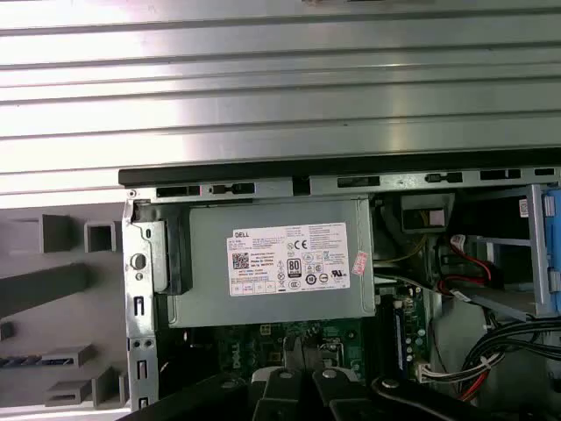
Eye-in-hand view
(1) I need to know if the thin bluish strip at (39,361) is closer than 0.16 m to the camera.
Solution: nope
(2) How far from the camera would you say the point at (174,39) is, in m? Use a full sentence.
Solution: In camera coordinates, the point at (174,39) has a depth of 0.385 m.
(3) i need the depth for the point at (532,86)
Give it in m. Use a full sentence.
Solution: Along the camera's viewing axis, the point at (532,86) is 0.390 m out.
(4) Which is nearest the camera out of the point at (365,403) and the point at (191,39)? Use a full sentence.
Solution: Measured from the camera, the closer of the point at (365,403) and the point at (191,39) is the point at (365,403).
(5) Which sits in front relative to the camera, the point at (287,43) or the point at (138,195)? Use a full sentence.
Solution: Between the point at (138,195) and the point at (287,43), the nearer to the camera turns out to be the point at (138,195).
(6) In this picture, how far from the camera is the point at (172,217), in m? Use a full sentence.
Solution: Looking through the camera, the point at (172,217) is about 0.214 m away.
